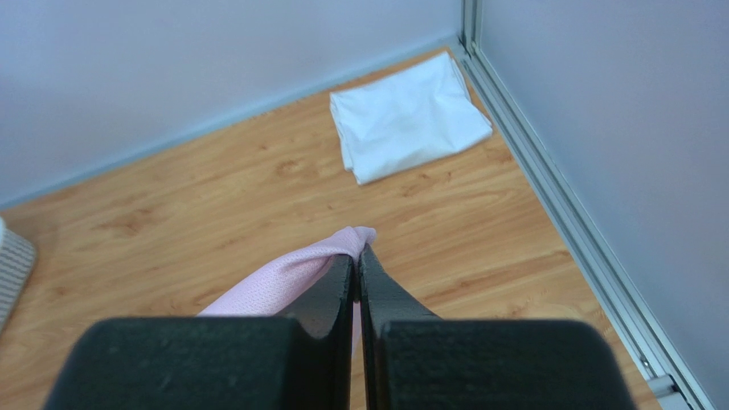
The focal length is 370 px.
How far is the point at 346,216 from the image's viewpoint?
587mm

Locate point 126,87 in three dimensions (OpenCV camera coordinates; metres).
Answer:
(-0.413, -0.206, 0.643)

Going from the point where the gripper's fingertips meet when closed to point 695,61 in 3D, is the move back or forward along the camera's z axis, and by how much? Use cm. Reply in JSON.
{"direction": "forward", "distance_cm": 15.1}

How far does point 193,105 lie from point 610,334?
76.4 cm

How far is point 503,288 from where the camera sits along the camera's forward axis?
487 mm

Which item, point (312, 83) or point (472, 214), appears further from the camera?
point (312, 83)

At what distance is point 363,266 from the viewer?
0.114 metres

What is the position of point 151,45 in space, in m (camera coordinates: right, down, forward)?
(-0.340, -0.258, 0.594)

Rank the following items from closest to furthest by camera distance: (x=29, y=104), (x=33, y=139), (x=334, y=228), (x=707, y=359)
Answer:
(x=707, y=359), (x=334, y=228), (x=29, y=104), (x=33, y=139)

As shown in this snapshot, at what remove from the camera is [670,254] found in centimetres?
40.0

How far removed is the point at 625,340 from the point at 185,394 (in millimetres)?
543

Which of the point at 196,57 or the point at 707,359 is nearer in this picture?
the point at 707,359

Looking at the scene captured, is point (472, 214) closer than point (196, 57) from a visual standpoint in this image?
Yes

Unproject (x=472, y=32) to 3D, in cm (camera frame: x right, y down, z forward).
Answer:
(21.8, -33.3, 70.7)

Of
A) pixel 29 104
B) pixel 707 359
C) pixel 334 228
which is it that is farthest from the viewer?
pixel 29 104

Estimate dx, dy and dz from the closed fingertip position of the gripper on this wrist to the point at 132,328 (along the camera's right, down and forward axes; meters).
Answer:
(-0.020, -0.006, -0.117)

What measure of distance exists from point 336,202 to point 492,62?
398 millimetres

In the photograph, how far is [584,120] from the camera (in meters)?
0.476

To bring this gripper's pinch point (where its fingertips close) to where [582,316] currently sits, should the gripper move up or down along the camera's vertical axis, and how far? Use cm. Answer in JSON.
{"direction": "down", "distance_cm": 12.3}

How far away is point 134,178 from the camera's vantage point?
28.72 inches

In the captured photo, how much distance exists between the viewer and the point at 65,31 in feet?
1.786

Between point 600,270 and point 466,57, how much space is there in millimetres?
449

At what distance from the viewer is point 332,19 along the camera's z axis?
0.638 meters

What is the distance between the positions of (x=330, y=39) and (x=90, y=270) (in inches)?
23.65

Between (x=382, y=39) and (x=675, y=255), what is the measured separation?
1.854ft

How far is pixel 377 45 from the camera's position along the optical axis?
707 millimetres

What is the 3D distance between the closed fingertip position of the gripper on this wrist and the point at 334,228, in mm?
436
